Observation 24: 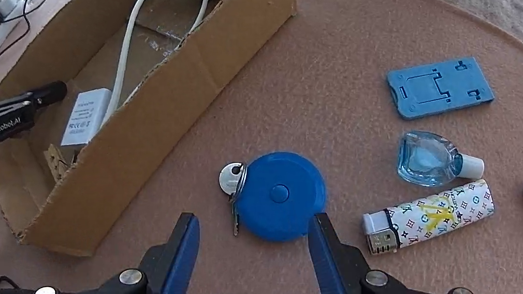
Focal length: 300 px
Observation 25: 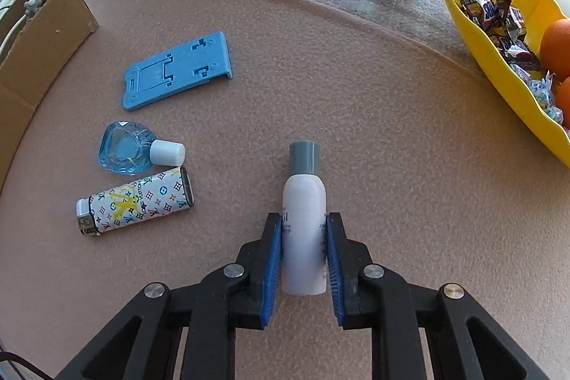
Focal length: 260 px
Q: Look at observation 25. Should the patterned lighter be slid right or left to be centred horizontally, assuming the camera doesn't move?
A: Right.
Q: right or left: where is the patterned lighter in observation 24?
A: Right.
